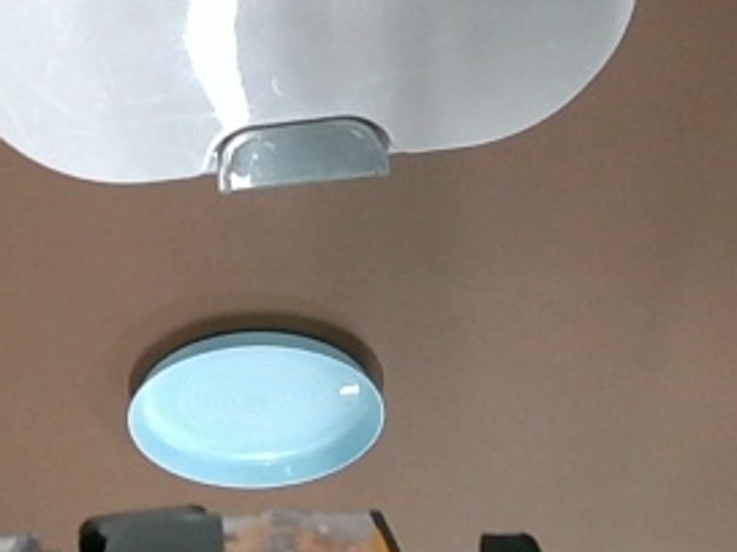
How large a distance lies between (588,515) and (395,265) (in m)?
0.393

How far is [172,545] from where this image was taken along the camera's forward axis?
173mm

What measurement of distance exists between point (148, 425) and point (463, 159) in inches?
12.70

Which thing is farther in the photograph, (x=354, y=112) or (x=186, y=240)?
(x=186, y=240)

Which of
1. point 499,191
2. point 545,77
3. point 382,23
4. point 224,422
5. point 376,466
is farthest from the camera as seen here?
point 376,466

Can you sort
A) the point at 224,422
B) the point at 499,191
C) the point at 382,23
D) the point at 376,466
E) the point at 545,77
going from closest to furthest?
1. the point at 382,23
2. the point at 545,77
3. the point at 499,191
4. the point at 224,422
5. the point at 376,466

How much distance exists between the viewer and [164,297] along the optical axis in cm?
68.8

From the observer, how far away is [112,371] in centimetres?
74.5

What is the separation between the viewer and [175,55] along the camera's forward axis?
1.136 ft

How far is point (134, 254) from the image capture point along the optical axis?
0.652 metres

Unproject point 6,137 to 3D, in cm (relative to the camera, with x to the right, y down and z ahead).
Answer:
(-13.2, -5.0, 36.9)

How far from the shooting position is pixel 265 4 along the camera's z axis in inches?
13.18

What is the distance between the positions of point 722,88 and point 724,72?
1.3cm

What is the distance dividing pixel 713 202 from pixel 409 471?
0.347m

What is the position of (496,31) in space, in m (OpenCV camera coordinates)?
(0.042, -0.082, 0.354)

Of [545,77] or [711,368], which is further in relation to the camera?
[711,368]

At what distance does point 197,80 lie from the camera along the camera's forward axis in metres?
0.355

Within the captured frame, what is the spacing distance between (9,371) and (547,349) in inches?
15.00

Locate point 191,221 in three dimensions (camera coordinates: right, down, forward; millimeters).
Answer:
(-108, -33, 636)

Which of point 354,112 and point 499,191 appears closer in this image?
point 354,112

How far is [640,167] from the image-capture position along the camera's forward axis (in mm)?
637

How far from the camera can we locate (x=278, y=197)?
0.626 metres

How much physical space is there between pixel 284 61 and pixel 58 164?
0.096m
